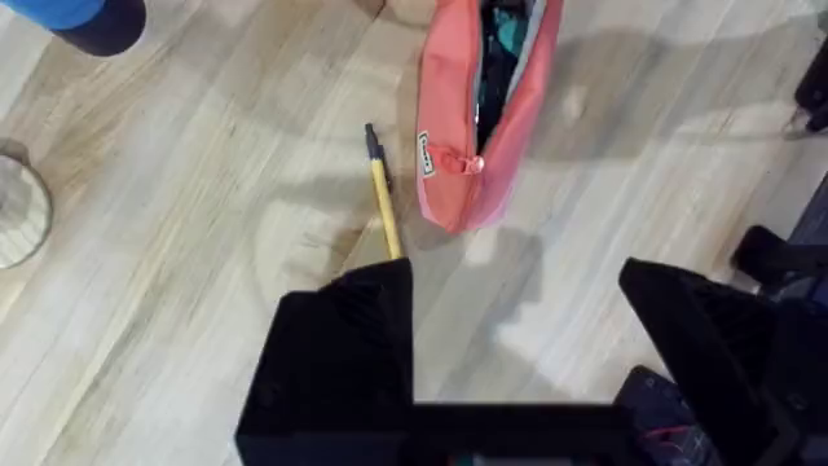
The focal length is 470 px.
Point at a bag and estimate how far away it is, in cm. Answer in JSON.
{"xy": [493, 36], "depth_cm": 40.9}
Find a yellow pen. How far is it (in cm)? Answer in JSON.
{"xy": [375, 149], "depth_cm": 42.4}
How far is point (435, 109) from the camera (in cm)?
37.5
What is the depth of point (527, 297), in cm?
44.4
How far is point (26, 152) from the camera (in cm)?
41.3
